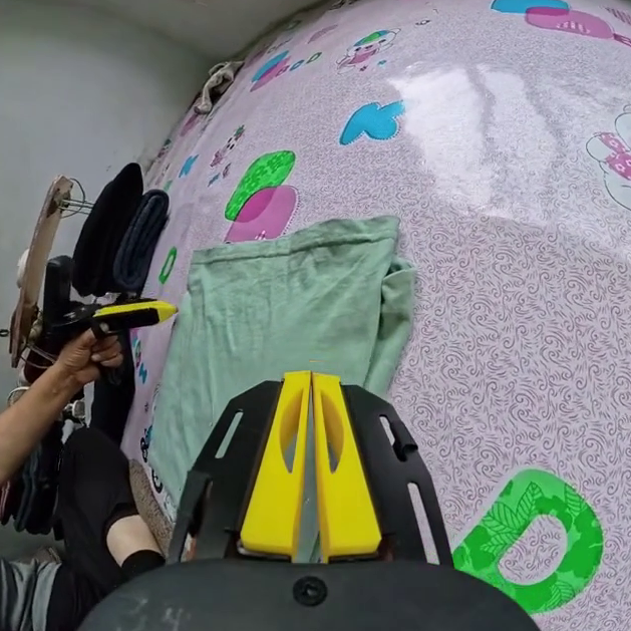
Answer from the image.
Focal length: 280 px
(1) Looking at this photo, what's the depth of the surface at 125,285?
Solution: Its depth is about 0.977 m.
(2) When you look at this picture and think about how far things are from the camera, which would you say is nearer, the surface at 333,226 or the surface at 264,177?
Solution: That's the surface at 333,226.
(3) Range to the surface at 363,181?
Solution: 0.417 m from the camera.
